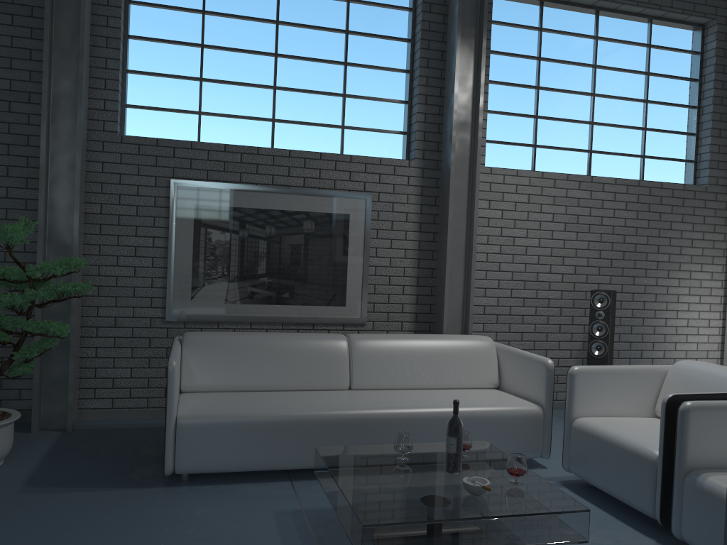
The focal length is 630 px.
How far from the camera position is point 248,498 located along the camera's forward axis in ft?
10.3

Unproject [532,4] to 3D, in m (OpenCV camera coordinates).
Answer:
(1.44, -2.29, 5.39)

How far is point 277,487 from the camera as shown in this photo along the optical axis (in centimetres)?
330

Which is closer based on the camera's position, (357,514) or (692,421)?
(357,514)

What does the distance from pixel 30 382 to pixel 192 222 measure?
1.54 m

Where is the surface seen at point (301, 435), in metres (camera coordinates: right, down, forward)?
(-0.33, 0.88, 3.39)

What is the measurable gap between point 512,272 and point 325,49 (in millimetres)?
2348

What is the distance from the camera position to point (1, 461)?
3.44 meters

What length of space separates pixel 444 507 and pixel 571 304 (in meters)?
3.40

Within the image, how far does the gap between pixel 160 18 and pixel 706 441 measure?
4386mm

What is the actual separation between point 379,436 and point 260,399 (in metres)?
0.71

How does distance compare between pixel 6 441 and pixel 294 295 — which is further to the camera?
pixel 294 295

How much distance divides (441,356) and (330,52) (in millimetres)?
2537

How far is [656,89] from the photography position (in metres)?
5.74

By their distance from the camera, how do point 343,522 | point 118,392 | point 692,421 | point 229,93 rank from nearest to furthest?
point 343,522 → point 692,421 → point 118,392 → point 229,93

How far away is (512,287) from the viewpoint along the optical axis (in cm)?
521

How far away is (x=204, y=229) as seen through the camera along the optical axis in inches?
179

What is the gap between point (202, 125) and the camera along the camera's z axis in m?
4.73

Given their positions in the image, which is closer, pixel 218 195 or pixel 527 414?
pixel 527 414

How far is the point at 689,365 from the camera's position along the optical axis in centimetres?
360

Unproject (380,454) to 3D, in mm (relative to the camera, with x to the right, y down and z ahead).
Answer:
(78, 856, 2960)

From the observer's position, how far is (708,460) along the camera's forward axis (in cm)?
272

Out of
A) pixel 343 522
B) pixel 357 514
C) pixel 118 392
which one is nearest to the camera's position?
pixel 357 514
